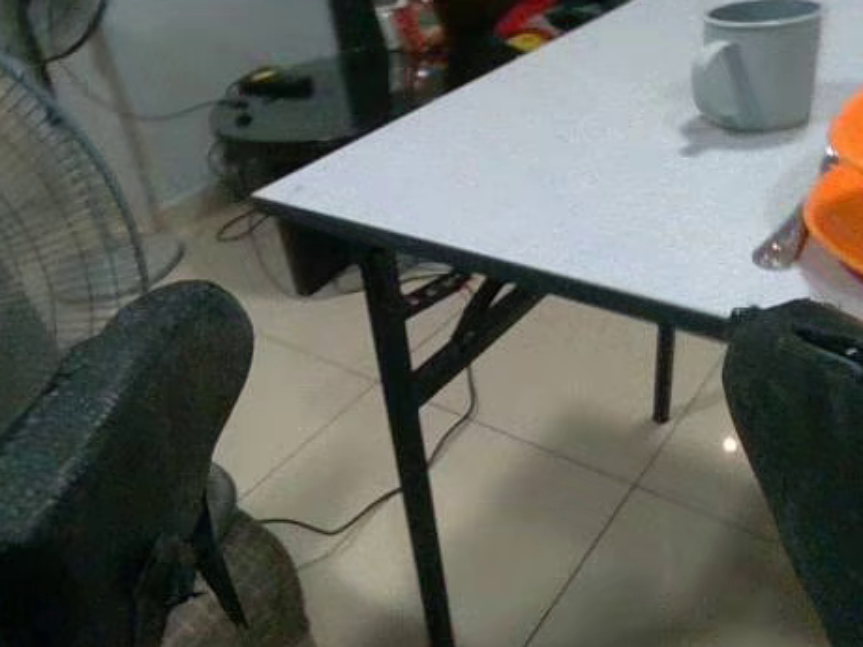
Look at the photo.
the mug seen at column 753, row 66 how wide
=> Close to 7.9 centimeters.
